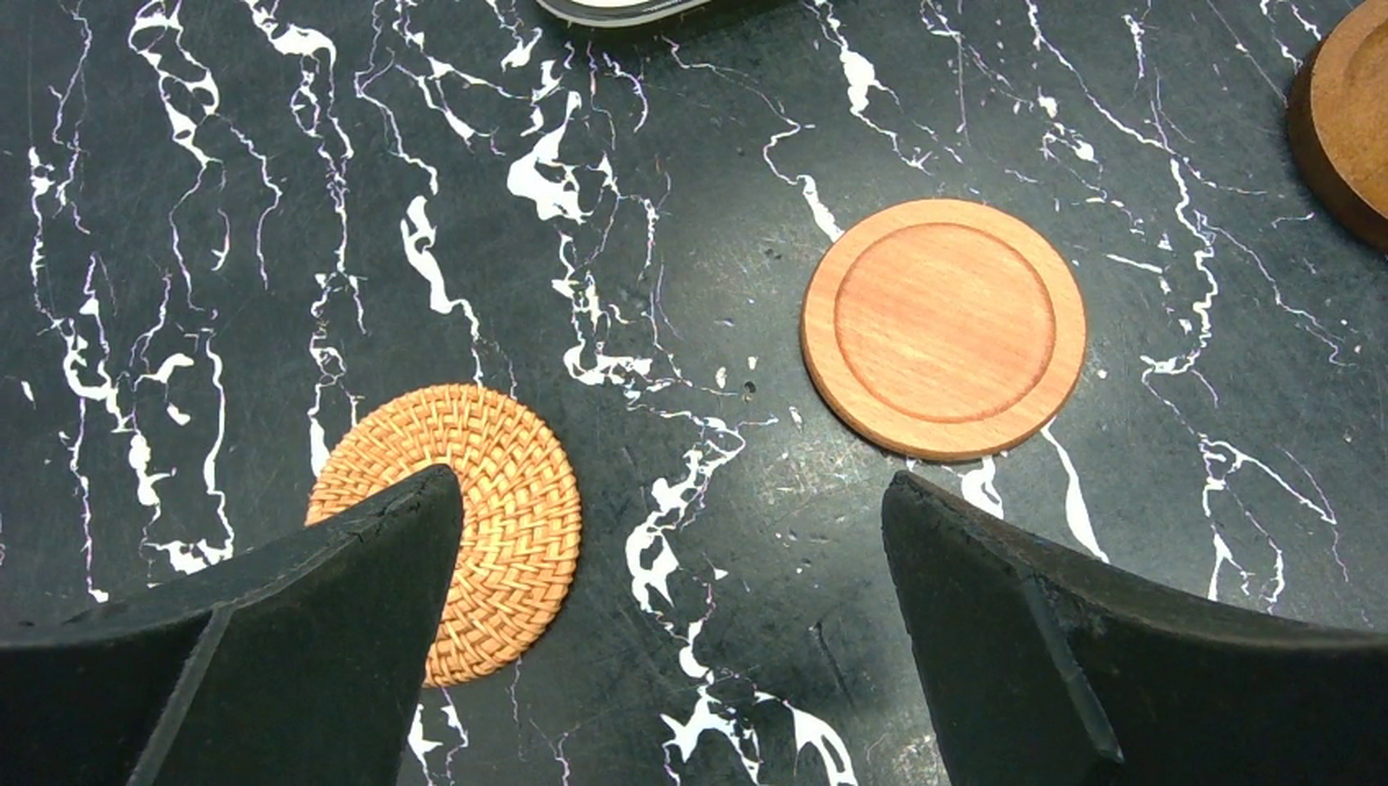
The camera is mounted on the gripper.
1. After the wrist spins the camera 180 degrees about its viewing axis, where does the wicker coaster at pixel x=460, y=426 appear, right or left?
right
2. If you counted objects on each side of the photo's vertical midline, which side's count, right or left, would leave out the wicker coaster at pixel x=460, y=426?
right
